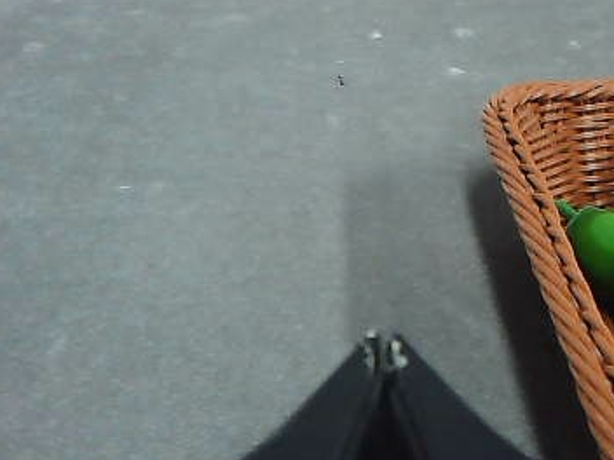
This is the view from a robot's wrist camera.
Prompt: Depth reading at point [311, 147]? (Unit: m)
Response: Around 0.433 m.

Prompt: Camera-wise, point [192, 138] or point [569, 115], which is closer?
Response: Point [569, 115].

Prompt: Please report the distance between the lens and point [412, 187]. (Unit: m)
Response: Around 0.398 m.

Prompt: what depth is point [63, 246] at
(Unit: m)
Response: Around 0.364 m.

